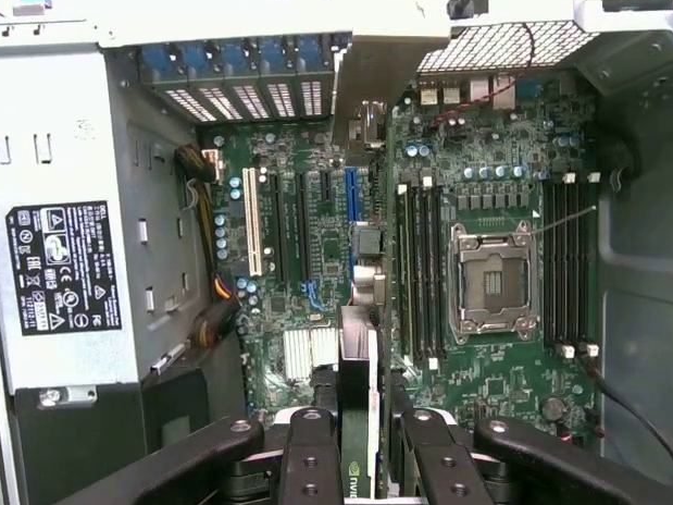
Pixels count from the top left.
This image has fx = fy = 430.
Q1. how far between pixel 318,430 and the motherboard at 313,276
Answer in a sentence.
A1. The distance of pixel 318,430 from the motherboard at 313,276 is about 25.9 cm.

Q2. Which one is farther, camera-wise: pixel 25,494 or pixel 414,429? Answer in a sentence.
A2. Measured from the camera, the farther of pixel 25,494 and pixel 414,429 is pixel 25,494.

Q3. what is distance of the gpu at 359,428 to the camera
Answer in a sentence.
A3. From where the picture was taken, the gpu at 359,428 is about 12.1 cm away.

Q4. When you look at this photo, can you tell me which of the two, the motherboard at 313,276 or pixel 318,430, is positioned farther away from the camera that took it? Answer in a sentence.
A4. Given the motherboard at 313,276 and pixel 318,430, the farther one from the lens is the motherboard at 313,276.

